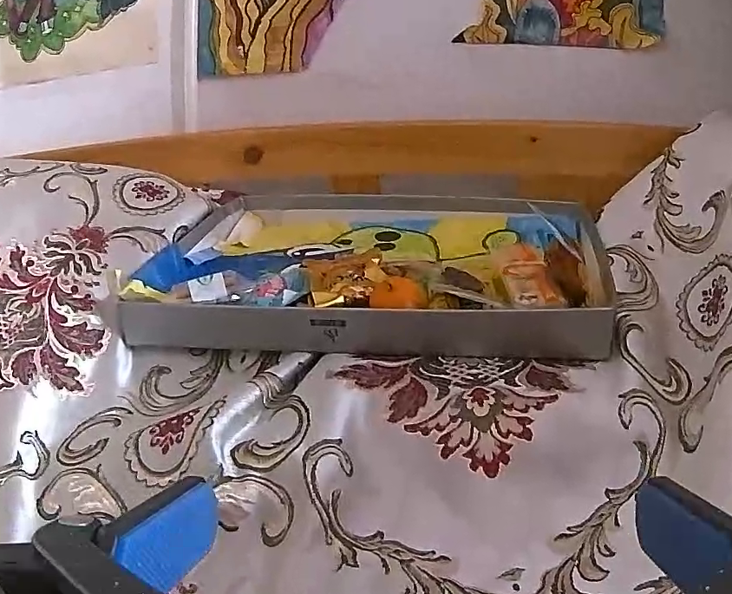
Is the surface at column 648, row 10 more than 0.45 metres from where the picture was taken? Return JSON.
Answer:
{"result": true}
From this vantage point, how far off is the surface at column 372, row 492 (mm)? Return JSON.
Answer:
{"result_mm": 339}
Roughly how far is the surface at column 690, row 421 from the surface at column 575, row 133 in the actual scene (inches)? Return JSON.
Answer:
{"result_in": 14}
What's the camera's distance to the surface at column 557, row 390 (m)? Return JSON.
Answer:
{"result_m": 0.37}
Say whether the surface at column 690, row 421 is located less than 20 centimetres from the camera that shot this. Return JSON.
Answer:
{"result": false}
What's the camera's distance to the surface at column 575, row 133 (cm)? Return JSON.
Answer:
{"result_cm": 61}
